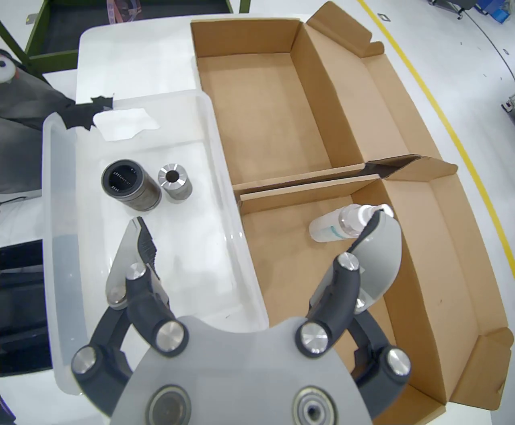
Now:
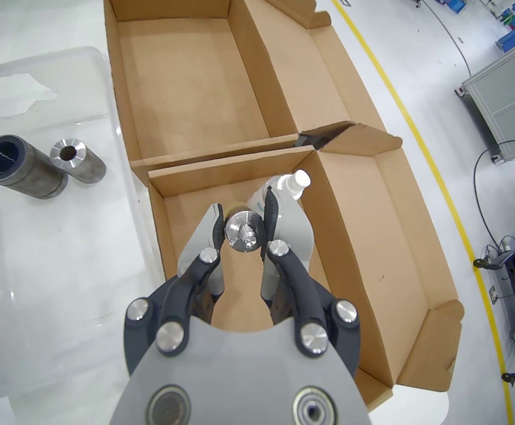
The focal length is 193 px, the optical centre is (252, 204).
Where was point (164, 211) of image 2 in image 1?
hidden
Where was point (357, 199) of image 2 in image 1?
[417, 225]
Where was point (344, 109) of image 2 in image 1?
[399, 135]
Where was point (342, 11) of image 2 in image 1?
[383, 28]
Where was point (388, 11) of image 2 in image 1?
[428, 24]
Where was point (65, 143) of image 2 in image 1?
[169, 168]
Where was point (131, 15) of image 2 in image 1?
[209, 52]
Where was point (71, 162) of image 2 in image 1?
[175, 184]
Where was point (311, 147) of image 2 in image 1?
[377, 176]
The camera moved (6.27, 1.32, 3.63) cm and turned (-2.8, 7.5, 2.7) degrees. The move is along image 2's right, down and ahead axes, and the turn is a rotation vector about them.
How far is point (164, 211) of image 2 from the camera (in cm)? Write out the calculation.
Match in image 1: hidden, so can't triangulate
Depth: about 25.4 cm
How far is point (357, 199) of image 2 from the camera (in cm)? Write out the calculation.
Match in image 1: (417, 225)
Lens distortion: too large to triangulate
Depth: about 28.4 cm
